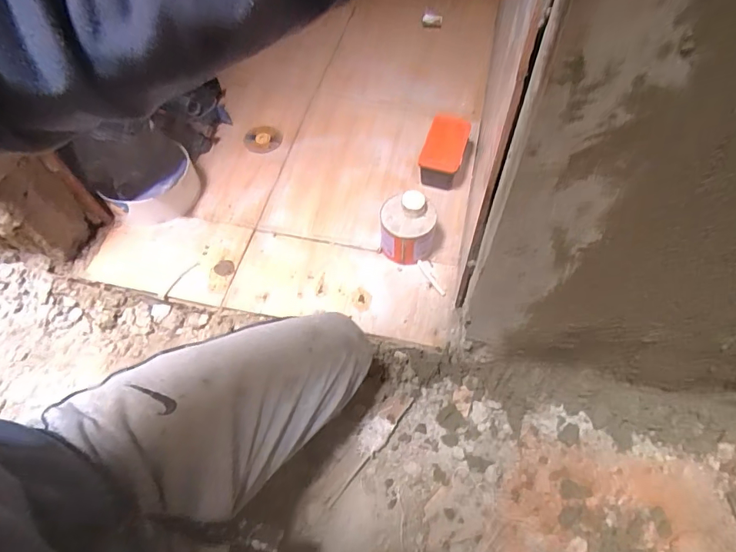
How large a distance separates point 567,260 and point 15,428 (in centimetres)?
55.2

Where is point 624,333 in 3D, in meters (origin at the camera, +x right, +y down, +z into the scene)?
(0.331, 0.074, 0.596)

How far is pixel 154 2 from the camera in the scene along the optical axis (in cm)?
18.8

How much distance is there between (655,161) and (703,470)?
58.4cm

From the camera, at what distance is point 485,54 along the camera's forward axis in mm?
1306

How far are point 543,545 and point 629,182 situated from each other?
523 mm

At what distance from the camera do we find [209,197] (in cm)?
101.4

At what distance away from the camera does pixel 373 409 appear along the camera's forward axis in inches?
29.26

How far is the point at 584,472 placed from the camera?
693 millimetres

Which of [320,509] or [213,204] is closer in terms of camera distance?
[320,509]

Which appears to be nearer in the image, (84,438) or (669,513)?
(84,438)

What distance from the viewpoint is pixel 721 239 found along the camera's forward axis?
1.342ft

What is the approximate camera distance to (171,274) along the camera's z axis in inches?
35.22

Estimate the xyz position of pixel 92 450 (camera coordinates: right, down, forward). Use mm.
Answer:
(-264, 167, 464)

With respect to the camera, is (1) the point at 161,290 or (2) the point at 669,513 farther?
(1) the point at 161,290

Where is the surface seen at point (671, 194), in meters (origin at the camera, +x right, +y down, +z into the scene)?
(0.250, -0.067, 0.376)

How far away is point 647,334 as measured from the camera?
58.4 centimetres

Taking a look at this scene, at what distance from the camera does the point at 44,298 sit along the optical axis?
90.9cm

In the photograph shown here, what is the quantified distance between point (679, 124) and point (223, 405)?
19.25 inches

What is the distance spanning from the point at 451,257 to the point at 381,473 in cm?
40.3

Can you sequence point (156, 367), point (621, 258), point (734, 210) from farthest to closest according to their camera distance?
point (156, 367) > point (621, 258) > point (734, 210)

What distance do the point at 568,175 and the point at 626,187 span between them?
49mm

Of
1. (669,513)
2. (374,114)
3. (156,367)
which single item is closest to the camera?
(156,367)
